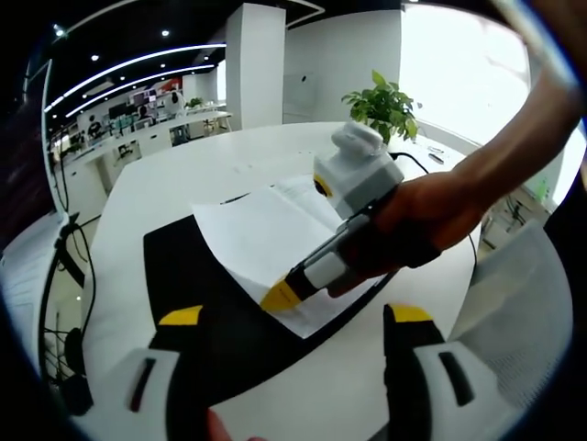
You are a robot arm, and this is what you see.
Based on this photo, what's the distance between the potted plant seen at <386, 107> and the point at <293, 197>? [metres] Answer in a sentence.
The distance is about 0.723m.
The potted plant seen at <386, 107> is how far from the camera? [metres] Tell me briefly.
Roughly 0.716m from the viewpoint.
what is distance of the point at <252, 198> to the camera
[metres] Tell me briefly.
Maybe 0.387m.
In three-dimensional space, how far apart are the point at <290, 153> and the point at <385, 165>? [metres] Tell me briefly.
Around 0.538m, point to point.
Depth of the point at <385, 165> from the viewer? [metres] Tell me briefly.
Roughly 0.145m.
